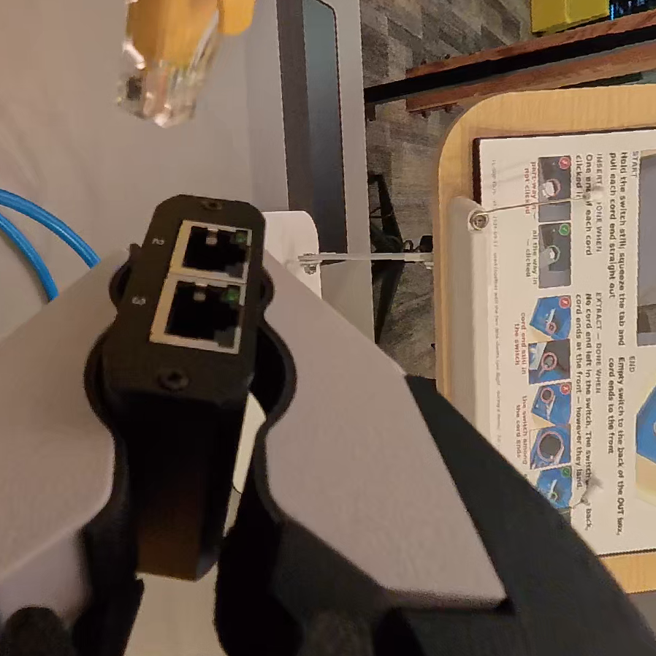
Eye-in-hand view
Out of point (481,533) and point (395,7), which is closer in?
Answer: I'd say point (481,533).
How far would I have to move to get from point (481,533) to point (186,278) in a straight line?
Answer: Estimated: 5.4cm.
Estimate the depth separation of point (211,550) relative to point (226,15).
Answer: By about 3.2cm.
